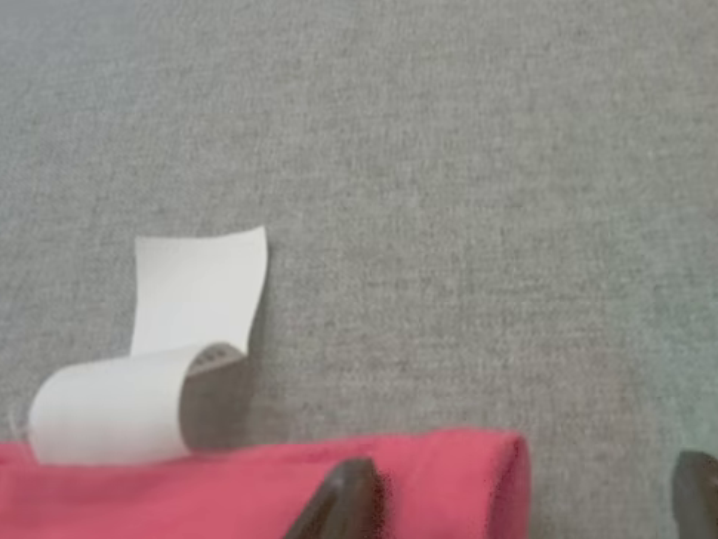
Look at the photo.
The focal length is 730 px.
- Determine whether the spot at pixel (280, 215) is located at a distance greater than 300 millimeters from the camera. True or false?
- False
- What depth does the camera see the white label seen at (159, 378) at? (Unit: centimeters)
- Roughly 12.3 centimeters from the viewpoint.
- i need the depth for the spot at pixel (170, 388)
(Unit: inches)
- The depth is 4.8 inches.
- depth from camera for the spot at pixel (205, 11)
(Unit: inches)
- 9.1 inches.
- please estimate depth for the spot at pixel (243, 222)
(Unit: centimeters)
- Around 16.3 centimeters.
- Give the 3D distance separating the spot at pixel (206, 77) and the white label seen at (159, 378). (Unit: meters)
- Best guess: 0.103 meters.
